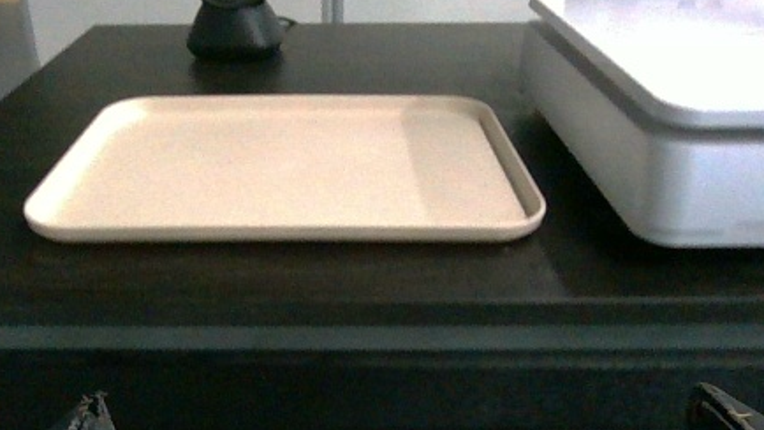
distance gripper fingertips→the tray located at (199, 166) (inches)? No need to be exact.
16
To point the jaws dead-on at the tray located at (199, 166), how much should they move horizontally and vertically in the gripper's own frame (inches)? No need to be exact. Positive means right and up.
-4, -5
